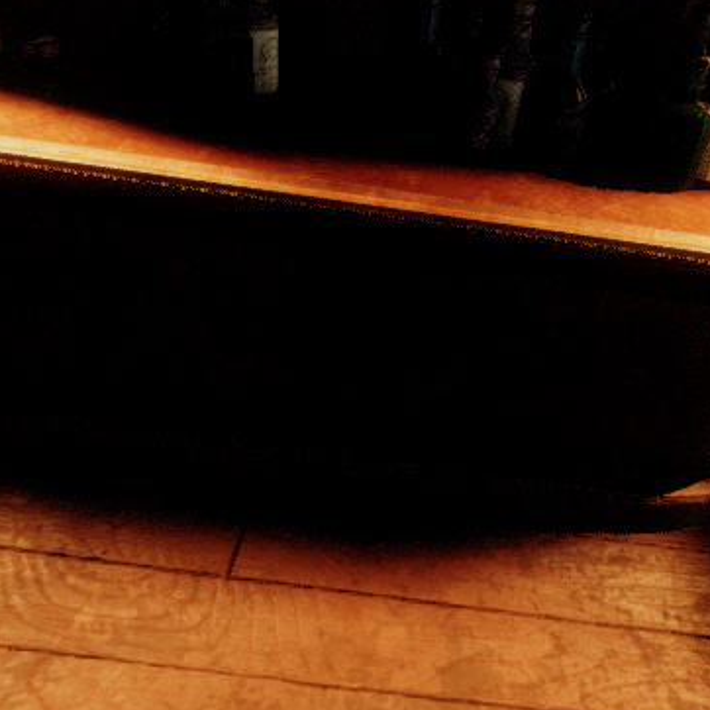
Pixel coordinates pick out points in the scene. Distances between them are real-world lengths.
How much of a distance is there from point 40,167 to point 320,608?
4.19ft

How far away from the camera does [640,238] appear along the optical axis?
1.37 metres

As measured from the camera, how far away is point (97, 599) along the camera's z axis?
5.79 ft

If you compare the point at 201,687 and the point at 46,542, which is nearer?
the point at 201,687

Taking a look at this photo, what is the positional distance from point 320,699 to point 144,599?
513 mm

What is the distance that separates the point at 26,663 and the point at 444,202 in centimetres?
140

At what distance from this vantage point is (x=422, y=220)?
1.43 metres

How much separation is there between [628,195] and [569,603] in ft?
3.66

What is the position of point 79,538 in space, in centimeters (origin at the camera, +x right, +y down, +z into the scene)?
(-71, 46, 189)

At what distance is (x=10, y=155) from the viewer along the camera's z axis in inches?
59.0

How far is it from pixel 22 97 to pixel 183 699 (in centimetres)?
154

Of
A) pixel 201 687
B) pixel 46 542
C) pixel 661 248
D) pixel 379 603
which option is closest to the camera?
pixel 661 248

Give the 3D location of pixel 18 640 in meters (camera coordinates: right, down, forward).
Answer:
(-0.75, 0.63, 1.69)

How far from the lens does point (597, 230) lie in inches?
54.4

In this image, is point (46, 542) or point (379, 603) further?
point (46, 542)

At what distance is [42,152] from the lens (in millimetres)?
1494

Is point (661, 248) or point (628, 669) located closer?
point (661, 248)

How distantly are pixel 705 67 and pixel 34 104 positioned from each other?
1743 millimetres

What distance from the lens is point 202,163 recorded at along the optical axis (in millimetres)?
1484

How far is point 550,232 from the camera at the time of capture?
4.56ft

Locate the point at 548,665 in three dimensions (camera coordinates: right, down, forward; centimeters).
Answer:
(50, 75, 165)

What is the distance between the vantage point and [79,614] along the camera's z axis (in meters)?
1.74

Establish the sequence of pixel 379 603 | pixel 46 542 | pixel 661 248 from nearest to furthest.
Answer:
pixel 661 248
pixel 379 603
pixel 46 542
